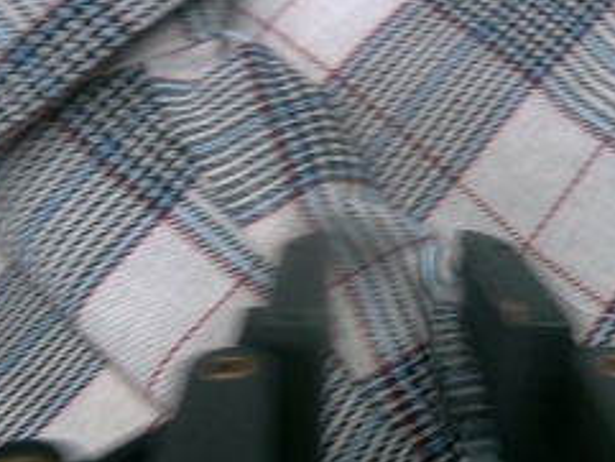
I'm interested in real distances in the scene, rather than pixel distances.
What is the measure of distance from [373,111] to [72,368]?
8.8 centimetres

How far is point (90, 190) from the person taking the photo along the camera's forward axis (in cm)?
12.8

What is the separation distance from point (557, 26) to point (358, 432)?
11.2 centimetres

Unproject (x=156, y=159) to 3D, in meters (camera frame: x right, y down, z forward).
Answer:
(-0.034, -0.016, 0.128)

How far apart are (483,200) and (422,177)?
15 mm

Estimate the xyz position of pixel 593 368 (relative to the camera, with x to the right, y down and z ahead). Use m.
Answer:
(0.037, 0.018, 0.068)

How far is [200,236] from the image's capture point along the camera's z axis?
114mm

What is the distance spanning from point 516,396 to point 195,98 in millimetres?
96

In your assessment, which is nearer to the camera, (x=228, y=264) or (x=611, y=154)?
(x=228, y=264)

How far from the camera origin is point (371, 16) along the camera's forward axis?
0.144m

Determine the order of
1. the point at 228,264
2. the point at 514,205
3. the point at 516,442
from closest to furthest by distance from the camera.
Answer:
the point at 516,442 < the point at 228,264 < the point at 514,205

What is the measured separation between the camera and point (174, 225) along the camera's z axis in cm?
12.3

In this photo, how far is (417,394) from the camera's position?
8.4cm

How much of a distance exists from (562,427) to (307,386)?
0.115ft

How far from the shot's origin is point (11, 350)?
125mm

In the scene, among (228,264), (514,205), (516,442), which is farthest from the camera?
(514,205)

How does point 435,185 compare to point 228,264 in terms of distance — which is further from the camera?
point 435,185

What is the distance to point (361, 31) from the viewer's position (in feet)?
0.468

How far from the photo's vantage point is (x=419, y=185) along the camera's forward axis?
12.6 cm

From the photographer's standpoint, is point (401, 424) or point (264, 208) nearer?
point (401, 424)

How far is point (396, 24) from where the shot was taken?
0.466 ft

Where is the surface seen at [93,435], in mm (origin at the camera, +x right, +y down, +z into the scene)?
(-35, 33, 92)

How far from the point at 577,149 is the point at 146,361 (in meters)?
0.102
